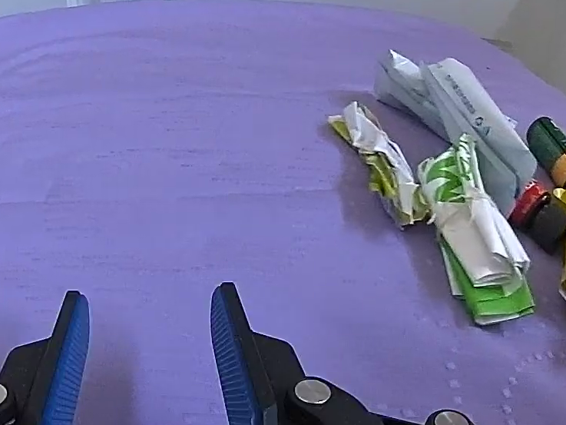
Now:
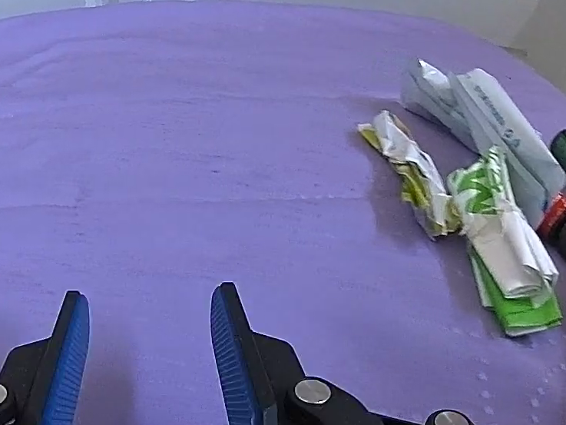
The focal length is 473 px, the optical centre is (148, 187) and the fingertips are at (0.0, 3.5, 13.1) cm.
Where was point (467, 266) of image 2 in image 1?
[436, 255]
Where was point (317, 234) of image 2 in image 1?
[285, 226]
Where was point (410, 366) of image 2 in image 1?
[382, 357]
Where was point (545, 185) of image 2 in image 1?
[517, 172]
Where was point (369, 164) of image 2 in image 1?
[340, 156]
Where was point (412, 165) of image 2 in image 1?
[380, 155]
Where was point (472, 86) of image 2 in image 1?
[443, 75]
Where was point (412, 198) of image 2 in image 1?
[379, 188]
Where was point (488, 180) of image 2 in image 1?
[458, 168]
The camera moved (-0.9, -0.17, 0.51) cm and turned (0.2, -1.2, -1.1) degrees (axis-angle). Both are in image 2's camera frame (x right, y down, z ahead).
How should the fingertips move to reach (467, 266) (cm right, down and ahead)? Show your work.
Same point in image 1: (436, 255)
Lens distortion: too large to triangulate
Depth ≈ 16.7 cm
Right of the camera ≈ 13.7 cm
Down from the camera ≈ 3.4 cm
Offset = (right, down, depth) - fingertips = (13.7, 3.4, 16.7) - (0.0, 3.5, 13.1) = (13.7, -0.1, 3.6) cm
Between the fingers? no
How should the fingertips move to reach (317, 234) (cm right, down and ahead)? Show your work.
Same point in image 1: (285, 226)
Lens distortion: too large to triangulate
Depth ≈ 19.2 cm
Right of the camera ≈ 7.2 cm
Down from the camera ≈ 2.0 cm
Offset = (right, down, depth) - fingertips = (7.2, 2.0, 19.2) - (0.0, 3.5, 13.1) = (7.2, -1.5, 6.1) cm
Between the fingers? no
